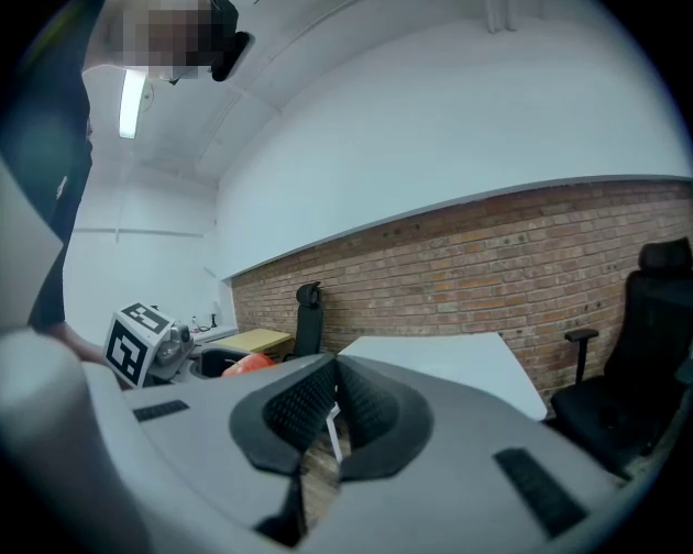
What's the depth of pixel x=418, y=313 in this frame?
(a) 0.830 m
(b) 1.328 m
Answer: (a)
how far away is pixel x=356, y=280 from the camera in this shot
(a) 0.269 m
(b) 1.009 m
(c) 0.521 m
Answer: (b)
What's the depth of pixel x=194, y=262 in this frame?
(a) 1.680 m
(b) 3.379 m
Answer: (a)
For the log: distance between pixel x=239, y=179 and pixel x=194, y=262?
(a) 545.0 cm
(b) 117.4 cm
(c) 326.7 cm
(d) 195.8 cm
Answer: (b)
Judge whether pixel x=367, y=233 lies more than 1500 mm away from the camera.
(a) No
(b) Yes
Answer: (a)
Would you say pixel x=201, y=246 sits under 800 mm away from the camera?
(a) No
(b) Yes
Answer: (a)
